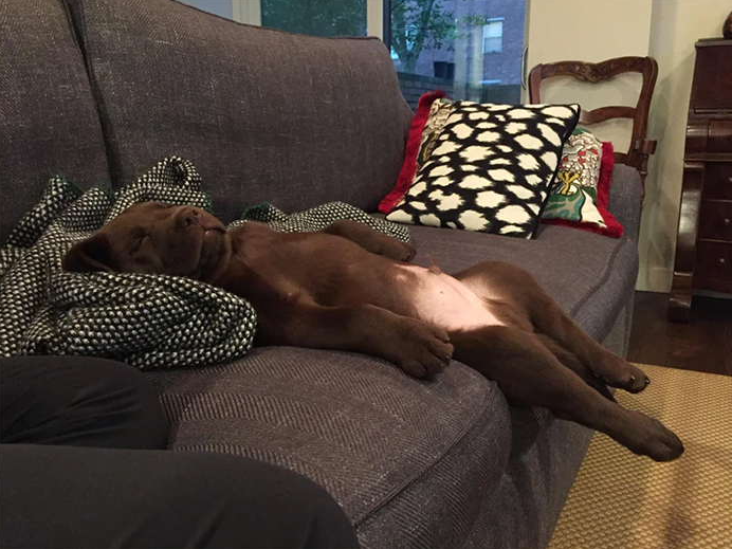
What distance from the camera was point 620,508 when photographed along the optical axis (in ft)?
4.88

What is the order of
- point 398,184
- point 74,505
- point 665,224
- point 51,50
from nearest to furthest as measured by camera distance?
point 74,505
point 51,50
point 398,184
point 665,224

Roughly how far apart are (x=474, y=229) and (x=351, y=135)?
53cm

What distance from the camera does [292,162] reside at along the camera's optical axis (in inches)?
72.6

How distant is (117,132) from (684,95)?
282 centimetres

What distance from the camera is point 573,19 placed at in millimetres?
3180

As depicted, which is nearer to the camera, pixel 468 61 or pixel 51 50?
pixel 51 50

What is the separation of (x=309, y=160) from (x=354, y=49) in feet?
1.85

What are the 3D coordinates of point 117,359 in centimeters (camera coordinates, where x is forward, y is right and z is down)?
(91, -36, 12)

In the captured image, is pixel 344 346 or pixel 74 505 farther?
pixel 344 346

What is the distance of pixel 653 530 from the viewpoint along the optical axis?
4.63ft

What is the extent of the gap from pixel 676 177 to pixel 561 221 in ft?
5.14

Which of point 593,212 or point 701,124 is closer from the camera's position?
point 593,212

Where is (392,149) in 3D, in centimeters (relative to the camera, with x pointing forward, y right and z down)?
(231, 10, -46)

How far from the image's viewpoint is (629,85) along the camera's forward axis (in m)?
3.12

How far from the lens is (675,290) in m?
2.85

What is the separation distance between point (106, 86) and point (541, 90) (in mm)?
2533

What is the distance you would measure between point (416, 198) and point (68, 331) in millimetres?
1331

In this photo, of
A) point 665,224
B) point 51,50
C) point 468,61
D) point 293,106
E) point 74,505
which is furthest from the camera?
point 468,61

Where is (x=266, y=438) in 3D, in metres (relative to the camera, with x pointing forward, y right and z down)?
(0.75, -0.12, 0.20)

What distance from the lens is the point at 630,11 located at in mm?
3029

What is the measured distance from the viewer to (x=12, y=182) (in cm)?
117

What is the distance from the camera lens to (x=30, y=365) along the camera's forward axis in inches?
30.2
